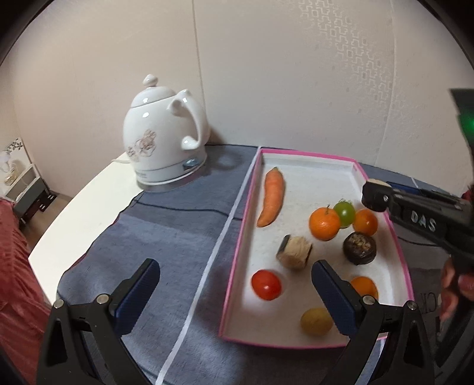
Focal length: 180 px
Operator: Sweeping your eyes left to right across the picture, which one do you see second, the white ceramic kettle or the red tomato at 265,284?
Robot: the red tomato
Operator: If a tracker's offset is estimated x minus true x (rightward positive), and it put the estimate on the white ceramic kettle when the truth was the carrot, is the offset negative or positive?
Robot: negative
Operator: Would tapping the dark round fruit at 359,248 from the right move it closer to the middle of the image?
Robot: yes
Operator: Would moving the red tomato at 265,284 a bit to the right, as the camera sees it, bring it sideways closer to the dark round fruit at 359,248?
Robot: yes
